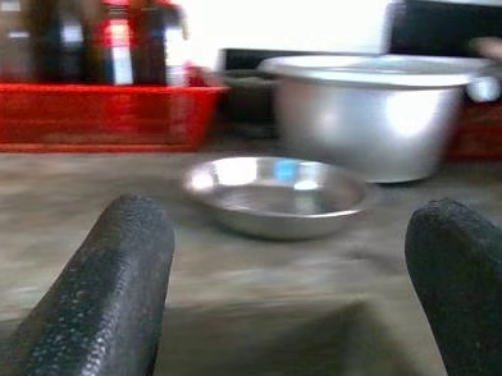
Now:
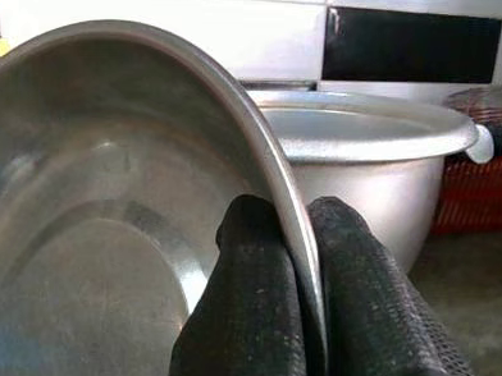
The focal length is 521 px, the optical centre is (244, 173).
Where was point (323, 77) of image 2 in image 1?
[388, 51]
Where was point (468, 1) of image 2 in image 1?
out of view
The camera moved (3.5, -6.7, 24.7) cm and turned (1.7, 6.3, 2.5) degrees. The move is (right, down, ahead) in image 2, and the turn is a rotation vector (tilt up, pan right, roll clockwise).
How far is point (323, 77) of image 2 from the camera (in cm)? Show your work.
Same point in image 1: (388, 51)
Lens distortion: small
With the camera's turn undone = (388, 51) rotated by (-1.7, -6.3, -2.5) degrees = (322, 65)
Shift in y = 65 - 77 = -12 px
Pixels from centre = 65 - 173 = -108 px
Depth = (focal length × move down - pixels from centre × move ahead) / shift = (521 × (-6.7) - (-108) × 24.7) / (-12) = (-3490.7 - (-2667.6)) / (-12) = -823.1 / (-12) = 68.6 cm
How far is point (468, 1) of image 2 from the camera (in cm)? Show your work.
Same point in image 1: out of view, so can't triangulate
Depth by eye ≈ 69.7 cm
